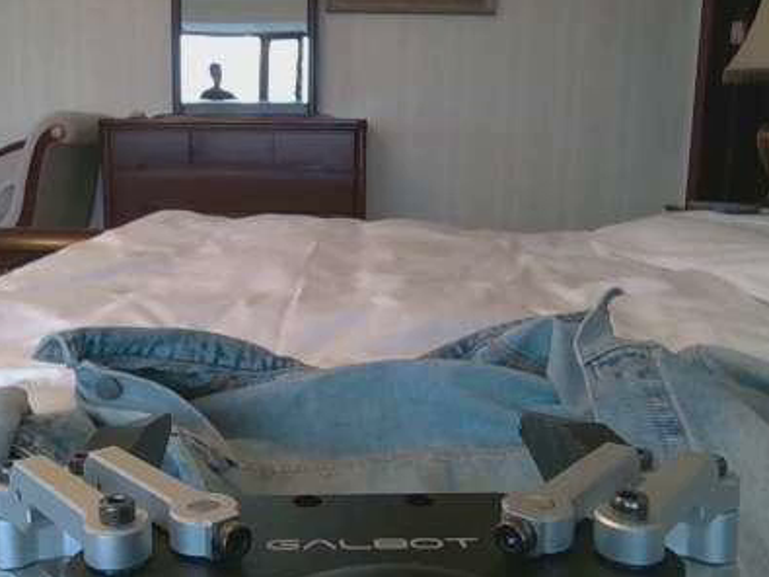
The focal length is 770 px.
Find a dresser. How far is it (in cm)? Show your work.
Position in the image: (211, 164)
Opposite edges: (104, 173), (365, 163)
Size in the image = sqrt((365 - 104)^2 + (173 - 163)^2) = 261 px
Real size: about 113.7 cm
Distance = focal length * real size / size in the image = 770 * 113.7 / 261 = 335.4 cm
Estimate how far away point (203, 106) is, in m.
3.734
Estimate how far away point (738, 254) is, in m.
1.126
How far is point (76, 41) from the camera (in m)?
3.755
